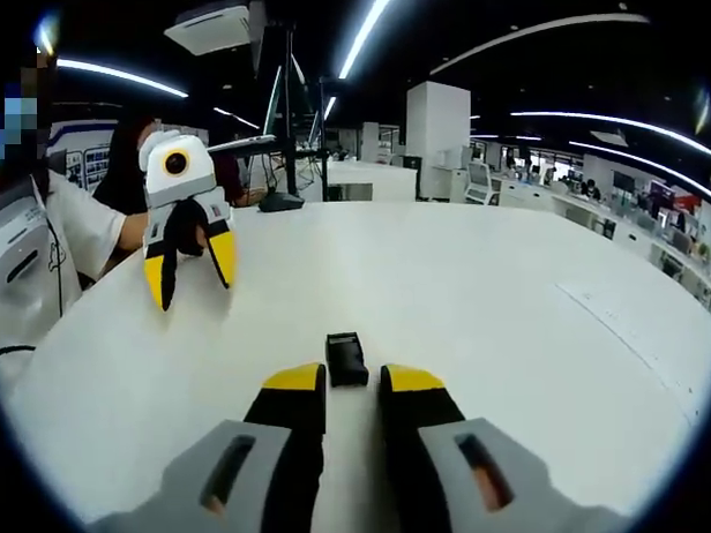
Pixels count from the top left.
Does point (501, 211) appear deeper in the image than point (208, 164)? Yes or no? Yes
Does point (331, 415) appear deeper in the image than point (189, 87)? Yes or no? No
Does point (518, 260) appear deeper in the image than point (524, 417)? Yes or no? Yes
